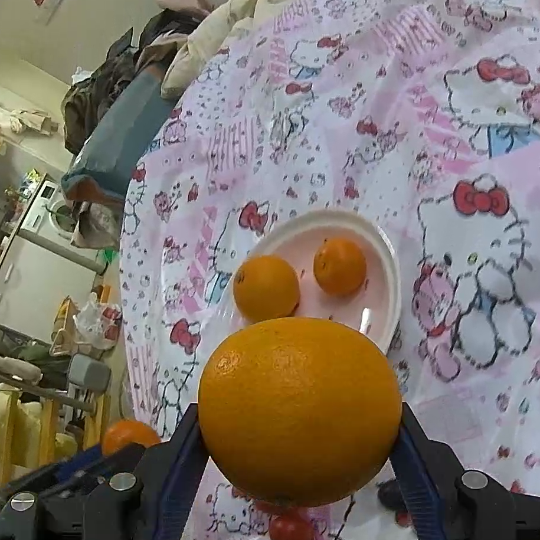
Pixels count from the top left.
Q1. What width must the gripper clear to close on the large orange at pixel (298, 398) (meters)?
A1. I'd estimate 0.058 meters.

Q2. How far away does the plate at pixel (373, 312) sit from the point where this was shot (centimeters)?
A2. It's 27.4 centimeters away.

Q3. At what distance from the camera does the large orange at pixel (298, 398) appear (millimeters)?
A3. It's 92 millimeters away.

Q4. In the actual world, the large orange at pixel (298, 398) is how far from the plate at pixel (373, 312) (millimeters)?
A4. My estimate is 193 millimeters.

